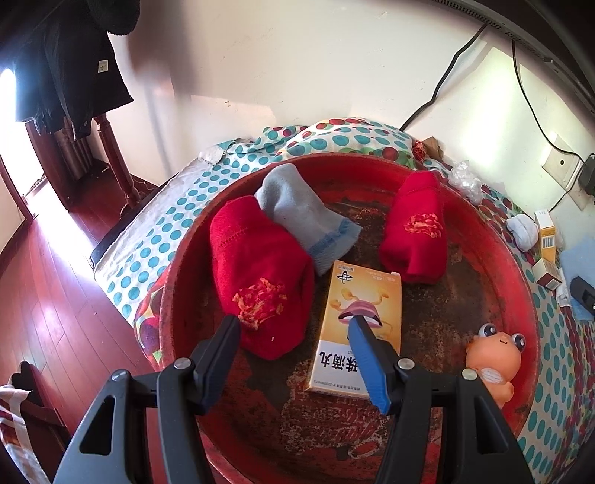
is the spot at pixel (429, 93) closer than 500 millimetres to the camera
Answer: yes
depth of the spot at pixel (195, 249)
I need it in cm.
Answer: roughly 15.3 centimetres
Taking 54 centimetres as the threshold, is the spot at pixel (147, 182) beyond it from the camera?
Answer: yes
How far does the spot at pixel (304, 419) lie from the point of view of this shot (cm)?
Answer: roughly 11.7 centimetres
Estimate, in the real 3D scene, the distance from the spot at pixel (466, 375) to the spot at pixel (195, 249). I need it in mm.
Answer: roughly 172 millimetres
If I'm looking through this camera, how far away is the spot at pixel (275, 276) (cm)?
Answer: roughly 13.2 centimetres
